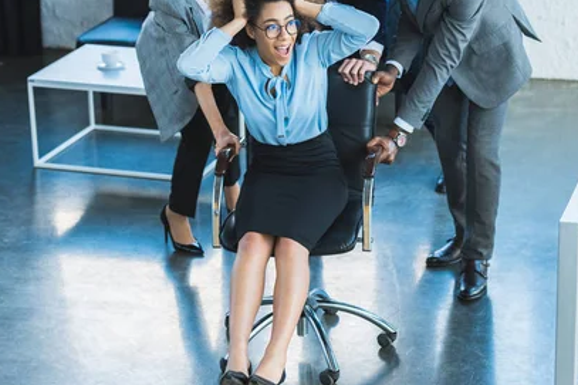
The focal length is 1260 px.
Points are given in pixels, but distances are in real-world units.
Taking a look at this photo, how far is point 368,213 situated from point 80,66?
242 cm

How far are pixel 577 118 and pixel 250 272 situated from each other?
302 centimetres

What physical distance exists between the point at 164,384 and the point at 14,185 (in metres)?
1.91

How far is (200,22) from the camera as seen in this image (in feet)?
14.2

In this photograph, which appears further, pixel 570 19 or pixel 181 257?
pixel 570 19

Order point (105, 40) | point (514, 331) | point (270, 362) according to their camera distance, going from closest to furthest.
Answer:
point (270, 362) → point (514, 331) → point (105, 40)

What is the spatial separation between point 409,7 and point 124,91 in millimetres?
1719

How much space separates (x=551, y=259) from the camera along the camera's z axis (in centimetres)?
459

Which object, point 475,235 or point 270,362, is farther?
point 475,235

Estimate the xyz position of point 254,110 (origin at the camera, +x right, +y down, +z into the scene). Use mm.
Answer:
(-100, -243, 3729)

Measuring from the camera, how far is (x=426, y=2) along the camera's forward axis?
391 centimetres

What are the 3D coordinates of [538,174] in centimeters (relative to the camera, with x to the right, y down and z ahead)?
(107, -8, 539)

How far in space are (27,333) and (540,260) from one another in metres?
1.83

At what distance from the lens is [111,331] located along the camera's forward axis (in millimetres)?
4135

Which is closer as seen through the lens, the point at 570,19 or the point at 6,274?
the point at 6,274

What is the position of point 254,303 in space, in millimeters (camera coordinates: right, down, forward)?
(-95, 308, 3525)

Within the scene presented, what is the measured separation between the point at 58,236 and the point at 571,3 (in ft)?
10.2

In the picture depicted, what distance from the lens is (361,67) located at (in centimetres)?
381

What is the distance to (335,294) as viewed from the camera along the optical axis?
14.3 ft

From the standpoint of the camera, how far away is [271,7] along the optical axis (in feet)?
11.9

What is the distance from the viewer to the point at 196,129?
4.59 m

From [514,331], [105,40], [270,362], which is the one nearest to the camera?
[270,362]

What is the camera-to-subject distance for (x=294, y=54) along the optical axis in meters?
3.75
